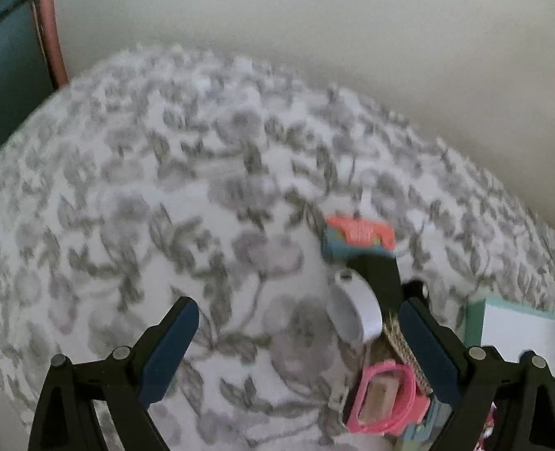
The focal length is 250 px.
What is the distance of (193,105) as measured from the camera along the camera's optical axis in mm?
337

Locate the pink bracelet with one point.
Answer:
[383, 400]

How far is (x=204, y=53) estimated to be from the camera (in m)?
0.432

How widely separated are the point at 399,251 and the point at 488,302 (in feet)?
0.409

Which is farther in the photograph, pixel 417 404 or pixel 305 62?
pixel 305 62

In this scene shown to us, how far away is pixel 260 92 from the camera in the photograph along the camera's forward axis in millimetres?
363

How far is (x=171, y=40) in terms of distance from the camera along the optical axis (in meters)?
0.479

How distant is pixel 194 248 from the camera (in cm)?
23.0

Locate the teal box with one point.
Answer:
[521,330]

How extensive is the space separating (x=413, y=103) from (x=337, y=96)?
14.7 cm

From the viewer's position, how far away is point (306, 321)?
0.207 meters

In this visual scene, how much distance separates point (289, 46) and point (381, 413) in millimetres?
560

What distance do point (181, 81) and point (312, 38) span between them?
0.248 meters

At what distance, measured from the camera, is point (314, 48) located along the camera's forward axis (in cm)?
38.6

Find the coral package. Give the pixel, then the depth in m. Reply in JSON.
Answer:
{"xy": [358, 237], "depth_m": 0.229}

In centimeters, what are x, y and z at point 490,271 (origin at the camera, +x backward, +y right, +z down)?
(-24.0, 27.6, 6.0)

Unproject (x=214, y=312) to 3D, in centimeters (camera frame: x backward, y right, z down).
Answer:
(-20.4, -5.4, 7.3)

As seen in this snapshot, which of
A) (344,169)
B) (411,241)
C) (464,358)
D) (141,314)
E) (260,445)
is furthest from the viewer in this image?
(344,169)

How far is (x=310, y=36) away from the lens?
371 millimetres

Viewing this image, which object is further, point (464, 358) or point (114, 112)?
point (114, 112)

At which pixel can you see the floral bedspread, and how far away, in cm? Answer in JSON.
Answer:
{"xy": [133, 214], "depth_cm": 24.0}
